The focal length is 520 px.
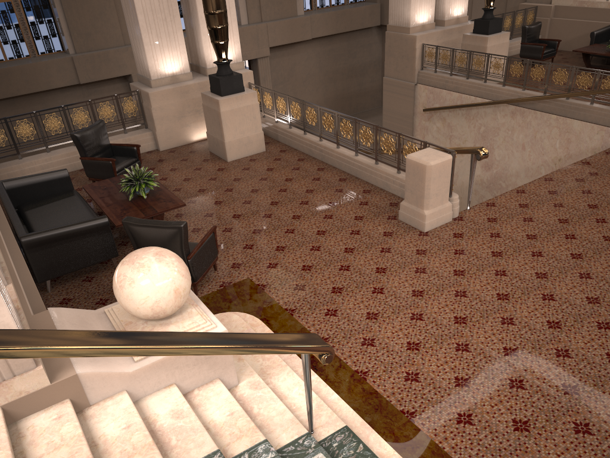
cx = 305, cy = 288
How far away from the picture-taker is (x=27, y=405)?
2925mm

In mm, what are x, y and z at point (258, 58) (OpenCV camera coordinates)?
(-1443, -7198, 16401)

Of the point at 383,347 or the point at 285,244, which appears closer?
the point at 383,347

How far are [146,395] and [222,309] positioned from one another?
5.87 ft

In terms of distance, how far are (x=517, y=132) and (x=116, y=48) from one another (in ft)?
34.6

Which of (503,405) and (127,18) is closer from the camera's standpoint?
(503,405)

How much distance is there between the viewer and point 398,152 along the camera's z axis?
671 centimetres

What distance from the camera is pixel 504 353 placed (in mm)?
4296

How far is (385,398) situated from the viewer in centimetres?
399

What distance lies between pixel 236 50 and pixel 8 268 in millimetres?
6710

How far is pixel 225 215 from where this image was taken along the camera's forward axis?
6783 mm

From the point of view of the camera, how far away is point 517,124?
387 inches

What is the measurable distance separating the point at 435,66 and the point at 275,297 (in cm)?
819

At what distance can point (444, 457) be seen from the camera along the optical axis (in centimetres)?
351

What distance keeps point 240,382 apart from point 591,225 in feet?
14.7

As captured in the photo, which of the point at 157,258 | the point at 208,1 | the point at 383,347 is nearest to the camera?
the point at 157,258

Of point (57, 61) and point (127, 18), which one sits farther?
point (57, 61)

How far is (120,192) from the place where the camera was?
21.4ft

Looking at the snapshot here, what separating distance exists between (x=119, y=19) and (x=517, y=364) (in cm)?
1425

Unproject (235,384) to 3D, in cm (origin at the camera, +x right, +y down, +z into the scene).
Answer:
(-50, 68, 377)

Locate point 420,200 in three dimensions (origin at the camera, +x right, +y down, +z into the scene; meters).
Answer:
(1.31, -1.00, 5.94)

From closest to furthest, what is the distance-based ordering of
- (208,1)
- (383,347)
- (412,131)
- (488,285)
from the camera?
(383,347), (488,285), (208,1), (412,131)

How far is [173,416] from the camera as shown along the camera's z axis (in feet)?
10.5
